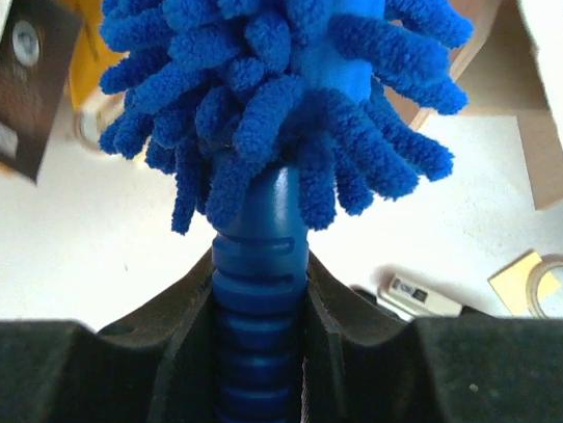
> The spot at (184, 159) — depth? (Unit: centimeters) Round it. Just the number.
10
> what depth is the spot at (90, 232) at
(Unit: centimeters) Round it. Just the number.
53
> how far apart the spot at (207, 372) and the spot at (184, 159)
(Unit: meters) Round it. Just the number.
0.05
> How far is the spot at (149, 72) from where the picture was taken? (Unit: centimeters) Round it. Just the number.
9
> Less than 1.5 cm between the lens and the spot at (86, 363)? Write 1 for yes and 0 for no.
0
